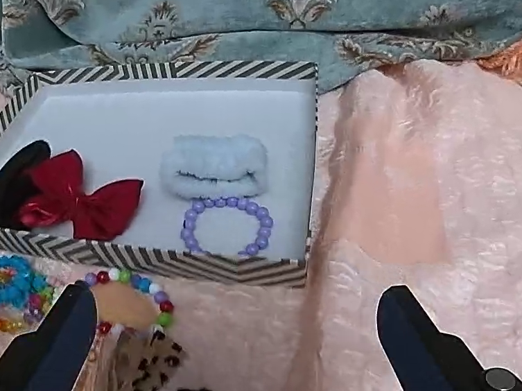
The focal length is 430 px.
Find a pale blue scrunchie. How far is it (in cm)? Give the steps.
Location: (201, 167)
Edge pixels: (161, 167), (266, 166)
Span in the image = √((266 - 161)² + (167 - 166)²) = 105 px
Physical span ≈ 7.9 cm
Depth = focal length · physical span / span in the image = 430 · 7.9 / 105 = 32.4 cm
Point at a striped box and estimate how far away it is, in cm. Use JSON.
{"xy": [251, 270], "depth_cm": 26.6}
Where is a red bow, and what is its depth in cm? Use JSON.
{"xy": [101, 214], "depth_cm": 32.1}
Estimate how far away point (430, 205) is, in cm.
31.0
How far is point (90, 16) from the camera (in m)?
0.526
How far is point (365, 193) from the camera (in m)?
0.302
